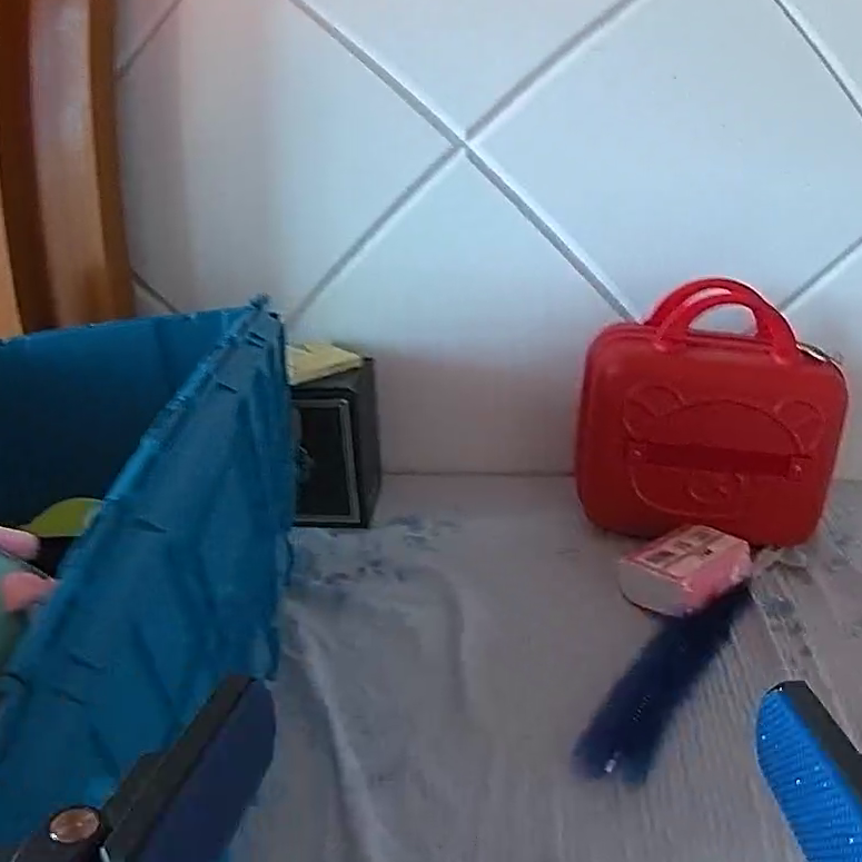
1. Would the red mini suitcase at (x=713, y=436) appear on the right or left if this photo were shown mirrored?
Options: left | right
left
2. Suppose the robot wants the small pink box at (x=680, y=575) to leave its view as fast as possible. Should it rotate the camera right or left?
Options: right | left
left
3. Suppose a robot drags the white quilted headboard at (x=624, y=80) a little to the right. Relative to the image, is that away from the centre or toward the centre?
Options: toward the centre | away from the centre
away from the centre
